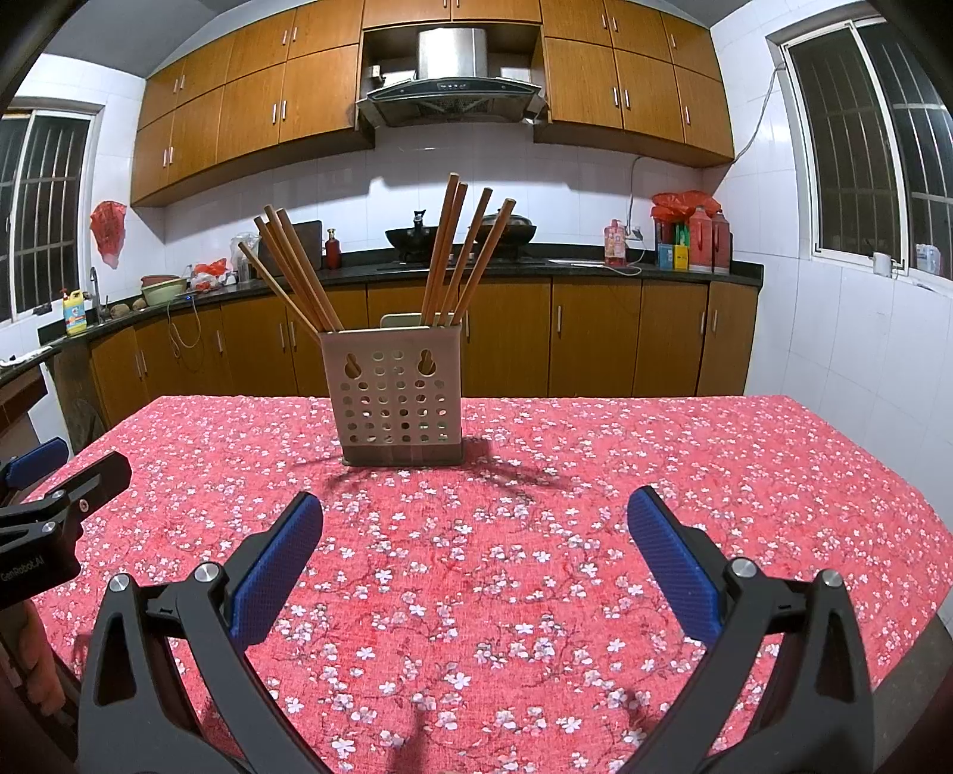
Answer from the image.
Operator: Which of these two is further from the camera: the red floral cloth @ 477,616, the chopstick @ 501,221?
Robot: Farther: the chopstick
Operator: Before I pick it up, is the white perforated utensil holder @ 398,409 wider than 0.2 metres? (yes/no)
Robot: No
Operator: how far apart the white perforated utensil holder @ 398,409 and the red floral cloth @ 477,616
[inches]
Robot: ~8.1 inches
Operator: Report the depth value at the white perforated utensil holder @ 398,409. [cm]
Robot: Estimated at 34.5 centimetres.
